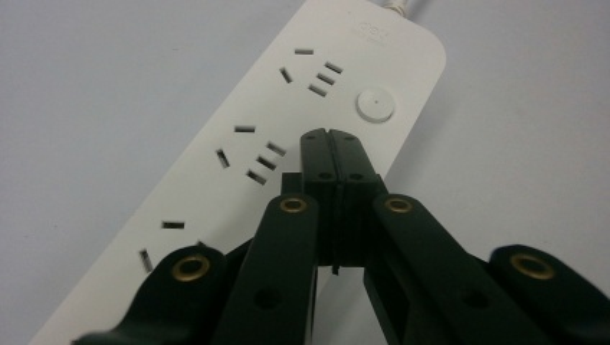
1. If a sideways scanning beam hits the strip at (274, 151) after the round white button at (374, 105), is it travelling toward the left or right? Format: JSON
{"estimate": "left"}
2. If your gaze crosses the photo side to side and lands on the strip at (274, 151) earlier than the round white button at (374, 105), which edge is it heading toward, left or right? Format: JSON
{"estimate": "right"}
